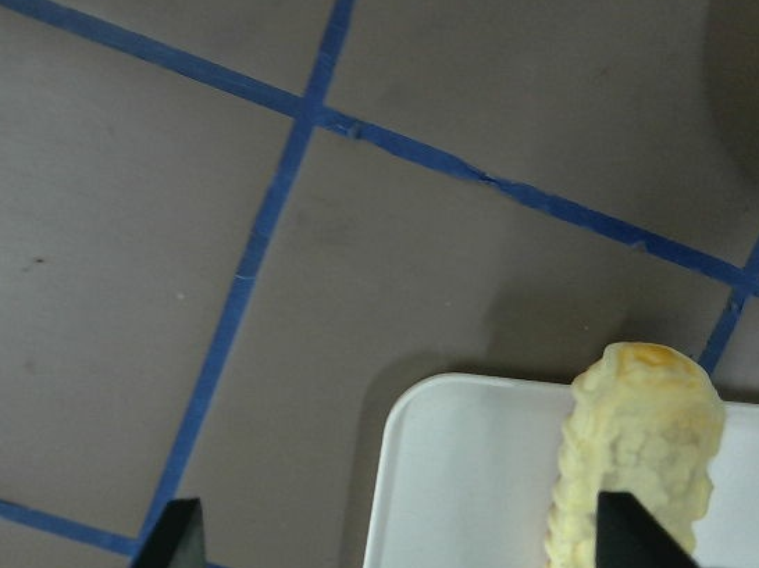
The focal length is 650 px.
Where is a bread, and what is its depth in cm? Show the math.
Pixel: (642, 428)
Endpoints: (560, 469), (710, 494)
Span in pixels = sqrt((710 - 560)^2 + (494 - 469)^2) = 152 px
Physical span ≈ 6.7 cm
Distance from the camera = focal length * physical span / span in pixels = 650 * 6.7 / 152 = 28.7 cm
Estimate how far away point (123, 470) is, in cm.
32.3
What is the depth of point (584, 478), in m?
0.290
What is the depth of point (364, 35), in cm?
29.3
